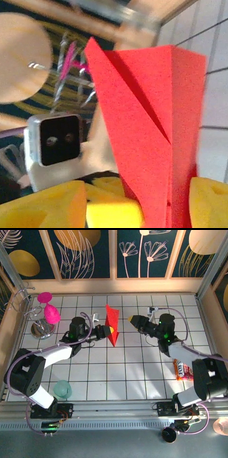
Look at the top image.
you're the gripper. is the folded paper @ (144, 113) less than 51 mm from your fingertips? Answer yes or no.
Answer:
no
